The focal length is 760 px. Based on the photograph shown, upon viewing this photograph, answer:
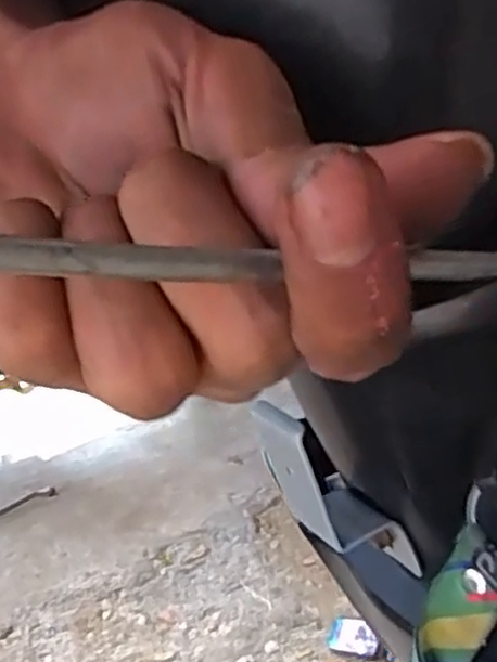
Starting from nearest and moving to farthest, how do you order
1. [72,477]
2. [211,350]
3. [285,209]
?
1. [285,209]
2. [211,350]
3. [72,477]

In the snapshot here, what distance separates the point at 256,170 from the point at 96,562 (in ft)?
3.897

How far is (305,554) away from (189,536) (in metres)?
0.207

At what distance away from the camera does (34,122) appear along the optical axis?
0.169 metres

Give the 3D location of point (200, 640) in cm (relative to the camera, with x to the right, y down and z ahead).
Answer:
(-7.5, 47.5, 109.5)

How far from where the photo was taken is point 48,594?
1.154 m

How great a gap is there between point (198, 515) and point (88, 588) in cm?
24.3

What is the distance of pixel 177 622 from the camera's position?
1.128 m

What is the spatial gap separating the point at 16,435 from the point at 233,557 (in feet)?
1.822

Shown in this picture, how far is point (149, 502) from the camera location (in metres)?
1.358

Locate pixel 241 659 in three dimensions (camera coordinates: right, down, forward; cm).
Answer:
(-1.1, 48.7, 105.9)

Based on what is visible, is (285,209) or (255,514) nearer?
(285,209)

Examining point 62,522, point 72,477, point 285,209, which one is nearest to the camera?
point 285,209

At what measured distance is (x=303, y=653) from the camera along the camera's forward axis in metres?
1.082

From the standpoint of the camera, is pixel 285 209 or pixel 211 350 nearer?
pixel 285 209

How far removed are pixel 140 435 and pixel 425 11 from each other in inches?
57.04

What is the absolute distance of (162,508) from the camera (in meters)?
1.337

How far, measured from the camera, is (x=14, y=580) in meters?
1.174

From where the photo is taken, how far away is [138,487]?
140.8 cm

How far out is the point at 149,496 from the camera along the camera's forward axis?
4.511 feet

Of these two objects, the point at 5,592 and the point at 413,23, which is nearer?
the point at 413,23

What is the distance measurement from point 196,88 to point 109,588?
1.142 m

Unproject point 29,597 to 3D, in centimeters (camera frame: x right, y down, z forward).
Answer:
(-35.0, 42.4, 114.3)
